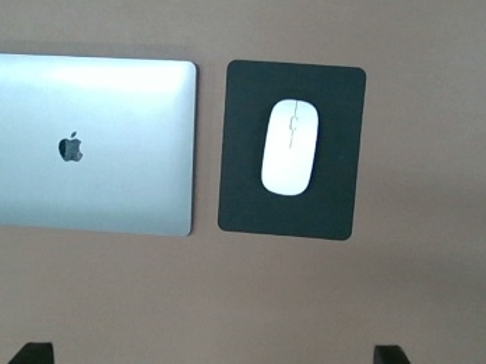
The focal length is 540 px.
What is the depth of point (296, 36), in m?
0.636
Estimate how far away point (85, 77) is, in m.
0.650
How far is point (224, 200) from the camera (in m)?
0.667
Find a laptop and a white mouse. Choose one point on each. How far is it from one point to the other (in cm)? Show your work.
Laptop: pixel (67, 141), depth ~ 66.1 cm
White mouse: pixel (291, 141), depth ~ 63.3 cm
Offset in the image plane ~ 27.1 cm
Depth offset = 66.1 - 63.3 = 2.8 cm
Total distance = sqrt(offset in the image plane**2 + depth offset**2) = sqrt(27.1**2 + 2.8**2) = 27.2 cm
